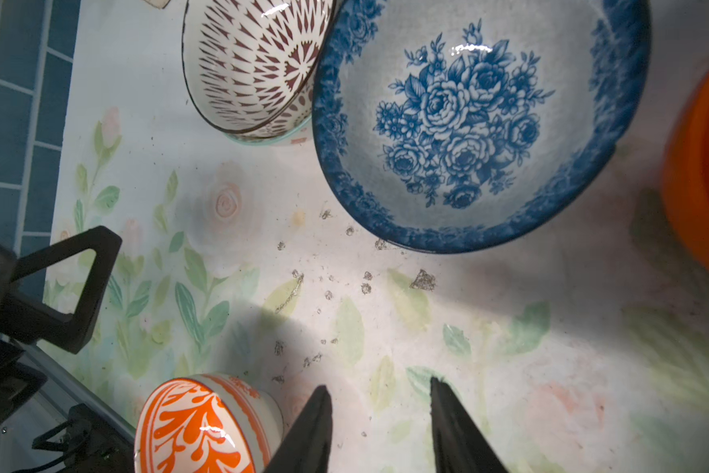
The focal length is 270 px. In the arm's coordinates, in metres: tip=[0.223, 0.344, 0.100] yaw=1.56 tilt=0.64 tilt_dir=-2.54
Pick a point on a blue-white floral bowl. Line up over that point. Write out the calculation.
Blue-white floral bowl: pixel (479, 91)
Going straight down, the gripper lands at: (430, 329)
Offset right in the picture ~ 0.033 m
Offset up in the picture ~ 0.127 m
Picture right, in the arm's axes = (cos(yaw), sin(yaw)) = (cos(1.56), sin(1.56)) = (0.011, 1.000)
Picture up, in the arm's axes = (-sin(yaw), cos(yaw)) = (-1.000, 0.011)
Move = offset right * picture right + offset up * picture up = 0.033 * (0.011, 1.000) + 0.127 * (-1.000, 0.011) = (-0.127, 0.034) m
Goal = tip + move = (0.223, 0.344) + (-0.127, 0.034) = (0.096, 0.378) m
Length of the move = sqrt((-0.127)**2 + 0.034**2) = 0.131 m
Lined up already (within 0.02 m)? 0.131 >= 0.02, so no
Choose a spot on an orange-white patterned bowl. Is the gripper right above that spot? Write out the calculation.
Orange-white patterned bowl: pixel (208, 425)
Going straight down, the gripper lands at: (430, 329)
Offset right in the picture ~ -0.178 m
Offset up in the picture ~ -0.087 m
Picture right, in the arm's axes = (cos(yaw), sin(yaw)) = (cos(1.56), sin(1.56)) = (0.011, 1.000)
Picture up, in the arm's axes = (-sin(yaw), cos(yaw)) = (-1.000, 0.011)
Move = offset right * picture right + offset up * picture up = -0.178 * (0.011, 1.000) + (-0.087) * (-1.000, 0.011) = (0.085, -0.179) m
Goal = tip + move = (0.223, 0.344) + (0.085, -0.179) = (0.308, 0.165) m
Length of the move = sqrt(0.085**2 + (-0.179)**2) = 0.198 m
Lined up (within 0.02 m)? 0.198 >= 0.02, so no
